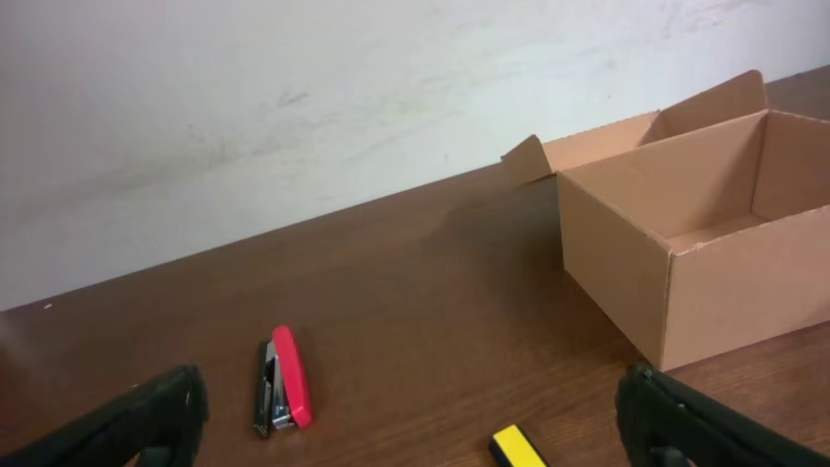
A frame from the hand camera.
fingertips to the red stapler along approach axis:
6 inches.
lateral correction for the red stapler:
Left.
